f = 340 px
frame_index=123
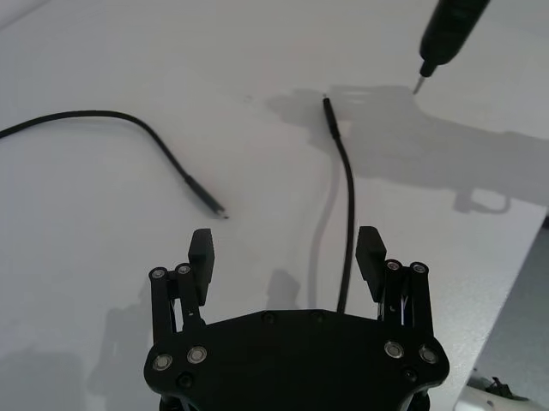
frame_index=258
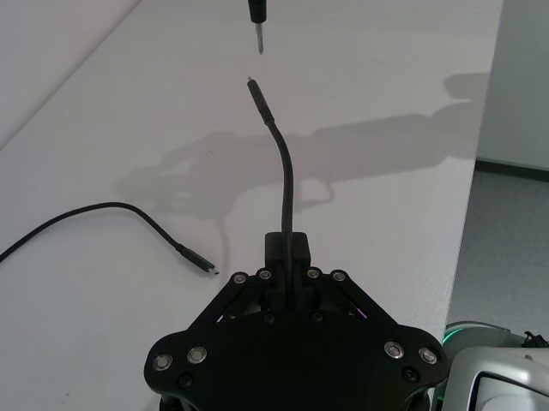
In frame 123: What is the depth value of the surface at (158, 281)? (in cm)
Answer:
14.3
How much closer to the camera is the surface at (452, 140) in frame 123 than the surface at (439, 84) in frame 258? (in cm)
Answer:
10.4
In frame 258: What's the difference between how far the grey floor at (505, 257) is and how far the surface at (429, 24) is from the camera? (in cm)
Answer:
75.0
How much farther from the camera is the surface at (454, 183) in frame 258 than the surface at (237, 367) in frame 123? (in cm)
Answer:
22.7
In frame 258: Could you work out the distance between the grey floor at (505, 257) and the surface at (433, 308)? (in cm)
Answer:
124.2
